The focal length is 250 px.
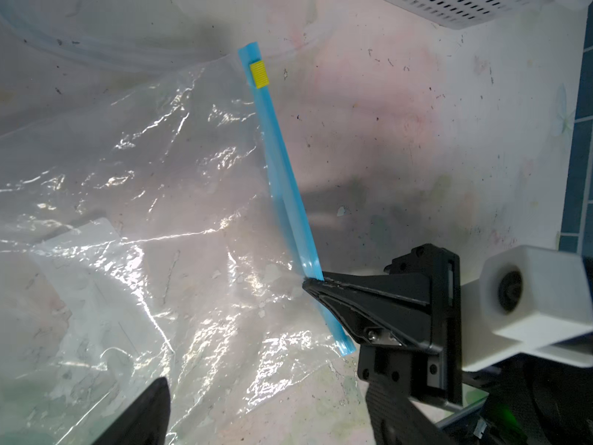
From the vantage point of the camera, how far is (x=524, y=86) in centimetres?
44.2

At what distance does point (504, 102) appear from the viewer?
0.42 metres

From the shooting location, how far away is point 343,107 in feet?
0.90

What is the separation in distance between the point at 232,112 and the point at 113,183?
0.11 meters

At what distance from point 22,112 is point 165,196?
96 millimetres

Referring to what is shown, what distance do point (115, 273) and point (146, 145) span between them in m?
0.09

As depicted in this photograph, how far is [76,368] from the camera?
0.529ft

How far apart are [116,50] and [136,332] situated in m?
0.20

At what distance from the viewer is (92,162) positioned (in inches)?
6.52

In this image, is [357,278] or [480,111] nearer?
[357,278]

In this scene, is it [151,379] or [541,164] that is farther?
[541,164]

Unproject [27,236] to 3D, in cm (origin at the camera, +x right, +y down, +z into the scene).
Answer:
(-18.1, 0.8, 14.8)

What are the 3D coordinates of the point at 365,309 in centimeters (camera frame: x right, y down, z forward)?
(4.4, 5.3, 16.3)

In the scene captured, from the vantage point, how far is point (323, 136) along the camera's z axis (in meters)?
0.26

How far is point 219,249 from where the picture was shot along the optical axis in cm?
21.3

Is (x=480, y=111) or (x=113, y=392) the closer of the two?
(x=113, y=392)

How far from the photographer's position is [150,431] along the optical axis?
6.6 cm

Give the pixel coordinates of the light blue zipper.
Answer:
(280, 154)
